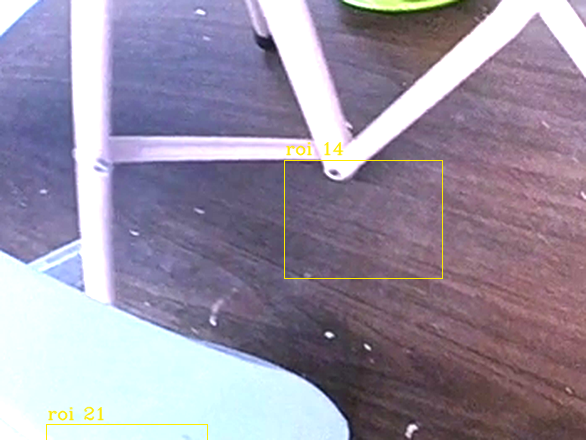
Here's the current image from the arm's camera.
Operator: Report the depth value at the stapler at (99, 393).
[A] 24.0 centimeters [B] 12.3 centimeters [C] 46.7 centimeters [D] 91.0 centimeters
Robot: B
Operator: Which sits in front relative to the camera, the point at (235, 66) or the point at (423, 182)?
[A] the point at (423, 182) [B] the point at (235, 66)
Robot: A
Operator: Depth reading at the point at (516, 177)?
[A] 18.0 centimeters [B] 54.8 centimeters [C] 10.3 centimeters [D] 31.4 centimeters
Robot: D
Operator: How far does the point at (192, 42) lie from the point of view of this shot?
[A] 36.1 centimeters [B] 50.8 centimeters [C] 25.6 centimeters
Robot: B
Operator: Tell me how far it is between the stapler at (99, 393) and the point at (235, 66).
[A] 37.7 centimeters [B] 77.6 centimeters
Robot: A
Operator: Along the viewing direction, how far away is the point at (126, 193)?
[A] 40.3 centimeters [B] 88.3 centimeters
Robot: A
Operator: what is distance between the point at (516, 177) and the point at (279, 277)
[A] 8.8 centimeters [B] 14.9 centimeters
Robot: B
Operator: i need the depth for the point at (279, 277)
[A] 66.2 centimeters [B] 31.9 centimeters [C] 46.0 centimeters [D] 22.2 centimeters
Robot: B
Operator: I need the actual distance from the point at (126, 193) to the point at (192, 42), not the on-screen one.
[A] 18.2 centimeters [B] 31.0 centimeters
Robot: A
